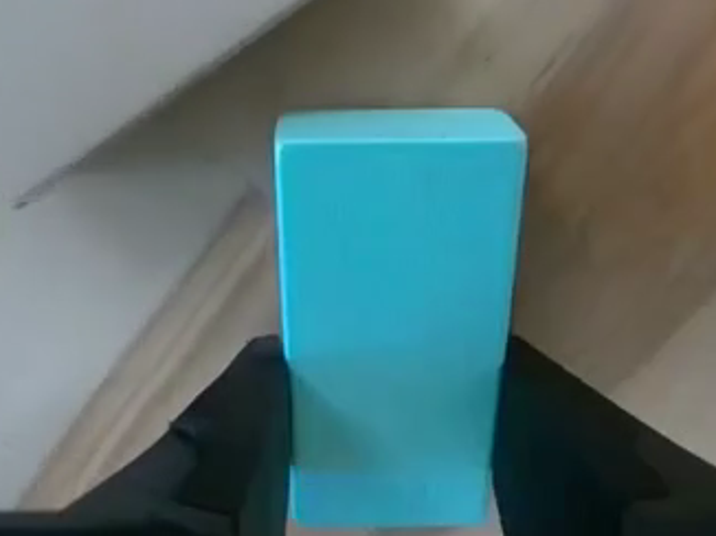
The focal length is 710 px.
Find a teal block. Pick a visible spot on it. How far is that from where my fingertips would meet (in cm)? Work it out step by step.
Where the fingertips would meet: at (389, 377), depth ≈ 11.0 cm
Teal block: at (398, 181), depth ≈ 8.3 cm
Ahead = object depth - fingertip depth = 8.3 - 11.0 = -2.7 cm
Right of the fingertips ≈ -0.1 cm
Down from the fingertips ≈ -2.7 cm
Distance = sqrt(ahead^2 + right^2 + down^2) = sqrt((-2.7)^2 + (-0.1)^2 + (-2.7)^2) = 3.8 cm
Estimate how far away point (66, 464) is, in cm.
12.3
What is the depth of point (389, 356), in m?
0.093
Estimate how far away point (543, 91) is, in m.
0.094
